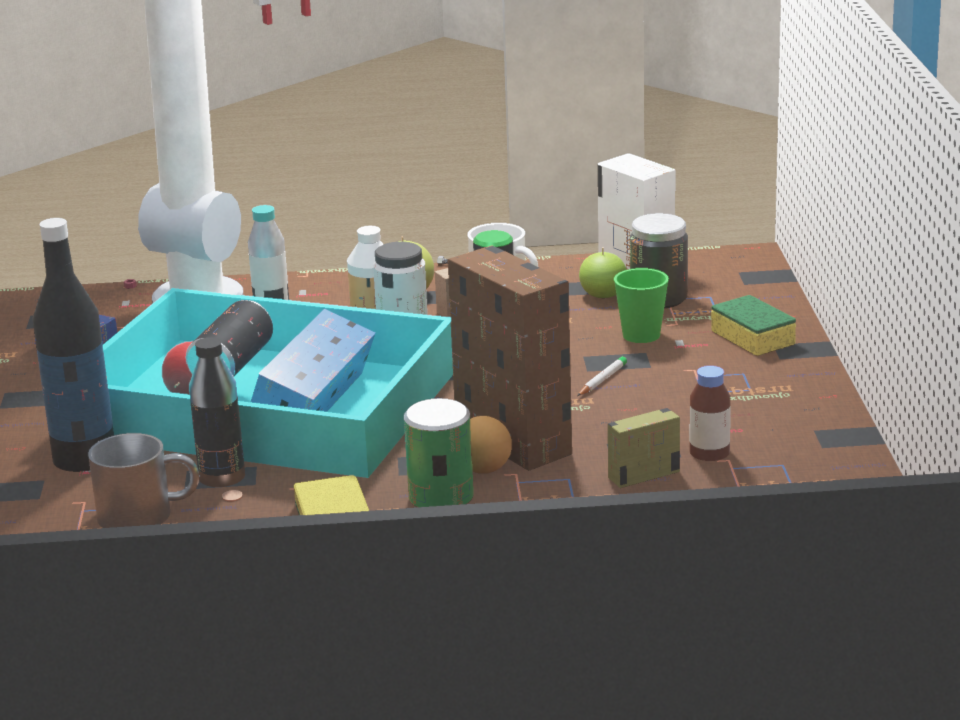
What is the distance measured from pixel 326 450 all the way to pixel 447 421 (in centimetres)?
19.3

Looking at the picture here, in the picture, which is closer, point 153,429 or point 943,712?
point 943,712

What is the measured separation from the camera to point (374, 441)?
2383 millimetres

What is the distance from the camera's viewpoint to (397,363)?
104.17 inches

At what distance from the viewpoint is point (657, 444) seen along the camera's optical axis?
2.330 m

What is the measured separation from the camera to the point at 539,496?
232.1 centimetres

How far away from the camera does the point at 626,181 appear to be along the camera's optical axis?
9.310 ft

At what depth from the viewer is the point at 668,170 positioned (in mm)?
2838

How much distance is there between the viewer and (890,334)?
2350 millimetres

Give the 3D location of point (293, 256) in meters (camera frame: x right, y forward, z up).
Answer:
(-0.458, 5.018, 0.254)

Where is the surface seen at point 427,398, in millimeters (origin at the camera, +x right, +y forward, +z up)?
(-65, 2540, -48)

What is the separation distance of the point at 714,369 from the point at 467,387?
29.6 centimetres

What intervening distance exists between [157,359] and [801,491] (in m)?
1.066

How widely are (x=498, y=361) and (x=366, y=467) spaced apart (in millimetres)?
197

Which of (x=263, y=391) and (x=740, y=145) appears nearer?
(x=263, y=391)

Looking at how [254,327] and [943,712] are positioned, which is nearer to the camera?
[943,712]

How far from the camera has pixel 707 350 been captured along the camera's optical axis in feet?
8.727

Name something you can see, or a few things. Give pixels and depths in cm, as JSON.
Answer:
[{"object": "can", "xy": [237, 335], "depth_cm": 249.8}, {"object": "pen", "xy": [603, 375], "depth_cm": 258.2}]
